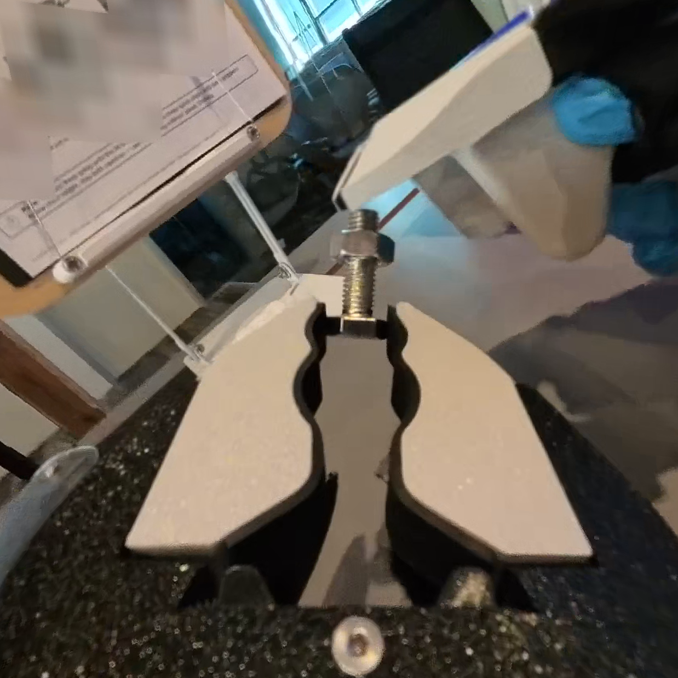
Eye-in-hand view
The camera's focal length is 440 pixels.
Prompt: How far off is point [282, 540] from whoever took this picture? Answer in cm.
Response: 7.0 centimetres

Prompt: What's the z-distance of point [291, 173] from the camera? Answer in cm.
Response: 309.2 centimetres

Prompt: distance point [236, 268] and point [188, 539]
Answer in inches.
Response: 164.8 inches

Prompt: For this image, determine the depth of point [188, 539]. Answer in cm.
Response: 6.5 centimetres

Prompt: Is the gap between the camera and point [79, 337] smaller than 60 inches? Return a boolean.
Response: False

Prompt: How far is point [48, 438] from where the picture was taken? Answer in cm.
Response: 345.4 centimetres

